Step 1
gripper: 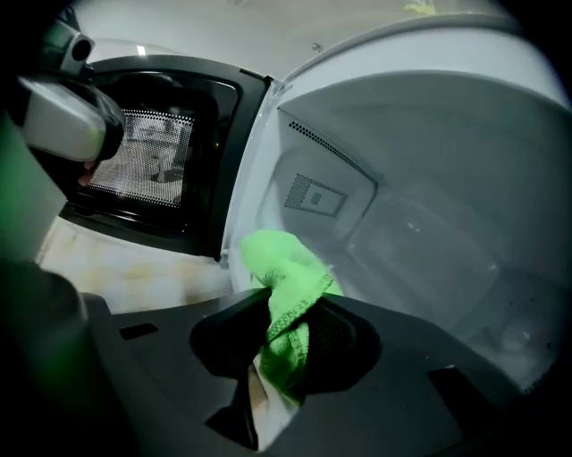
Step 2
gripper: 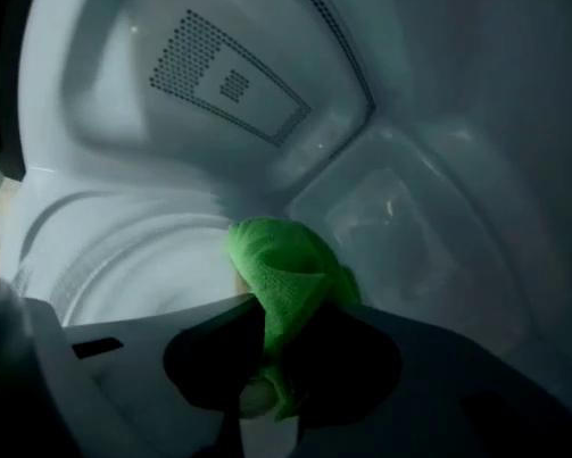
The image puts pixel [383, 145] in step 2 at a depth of 0.16 m.
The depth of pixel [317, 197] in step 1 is 0.23 m.
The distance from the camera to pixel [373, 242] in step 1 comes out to 0.27 m.
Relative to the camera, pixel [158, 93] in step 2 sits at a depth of 0.08 m.
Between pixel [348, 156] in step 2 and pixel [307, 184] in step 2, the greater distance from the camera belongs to pixel [307, 184] in step 2.
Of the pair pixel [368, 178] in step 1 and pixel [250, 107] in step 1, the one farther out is pixel [368, 178] in step 1.
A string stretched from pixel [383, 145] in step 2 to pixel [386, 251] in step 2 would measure 0.12 m.
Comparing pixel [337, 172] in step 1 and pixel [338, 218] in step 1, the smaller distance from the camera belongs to pixel [337, 172] in step 1.
